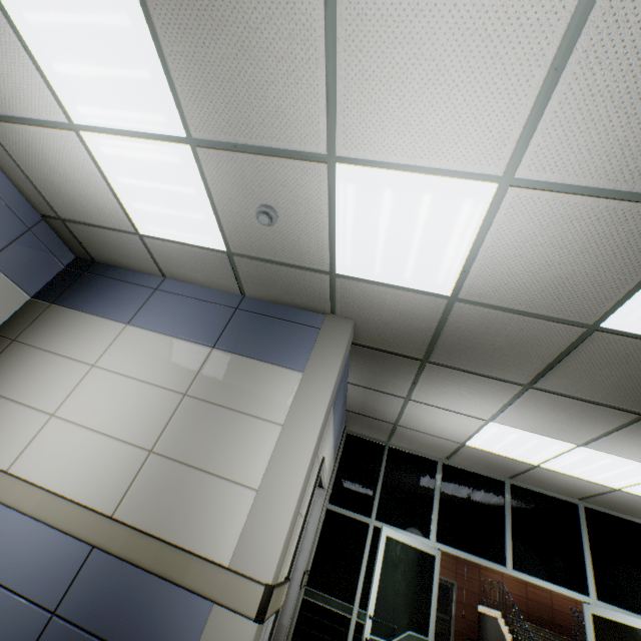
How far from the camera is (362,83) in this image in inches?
63.7

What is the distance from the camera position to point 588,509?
16.5ft

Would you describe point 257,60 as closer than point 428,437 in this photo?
Yes

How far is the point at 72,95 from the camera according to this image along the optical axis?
2.19m

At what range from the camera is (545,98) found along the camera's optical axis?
1.46 metres

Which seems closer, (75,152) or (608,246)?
(608,246)

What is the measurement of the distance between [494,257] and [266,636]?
3343 mm

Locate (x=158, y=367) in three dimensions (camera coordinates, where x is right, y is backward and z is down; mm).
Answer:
(-1507, -2986, 434)

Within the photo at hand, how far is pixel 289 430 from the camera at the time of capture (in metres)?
2.57

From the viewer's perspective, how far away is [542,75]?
1.39 m

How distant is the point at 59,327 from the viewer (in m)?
3.31

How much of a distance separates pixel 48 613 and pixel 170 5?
3.53 metres

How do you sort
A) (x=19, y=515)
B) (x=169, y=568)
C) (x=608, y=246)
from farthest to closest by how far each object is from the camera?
(x=19, y=515), (x=169, y=568), (x=608, y=246)

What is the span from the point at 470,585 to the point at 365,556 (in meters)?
14.3

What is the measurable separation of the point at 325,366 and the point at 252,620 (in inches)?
68.8

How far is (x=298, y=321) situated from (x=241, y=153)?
63.1 inches

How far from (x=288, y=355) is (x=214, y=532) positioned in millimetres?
1455

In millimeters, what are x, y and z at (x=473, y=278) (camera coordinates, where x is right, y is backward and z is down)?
(1120, -2350, -305)

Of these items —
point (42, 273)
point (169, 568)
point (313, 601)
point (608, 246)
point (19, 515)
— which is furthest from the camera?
point (313, 601)

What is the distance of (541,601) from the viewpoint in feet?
46.2

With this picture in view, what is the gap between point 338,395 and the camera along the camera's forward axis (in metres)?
3.53

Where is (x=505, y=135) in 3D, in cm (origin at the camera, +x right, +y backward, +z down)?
(92, -160, -92)

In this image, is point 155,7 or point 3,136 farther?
point 3,136
